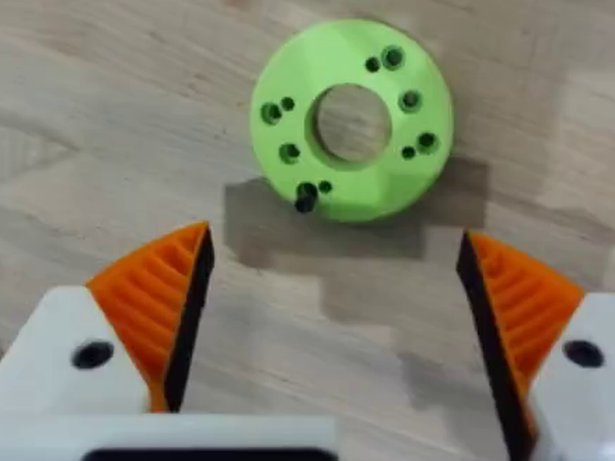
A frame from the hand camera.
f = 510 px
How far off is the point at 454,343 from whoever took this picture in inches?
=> 10.6 in
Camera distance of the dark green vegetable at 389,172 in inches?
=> not visible
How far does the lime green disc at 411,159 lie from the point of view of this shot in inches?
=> 8.8 in
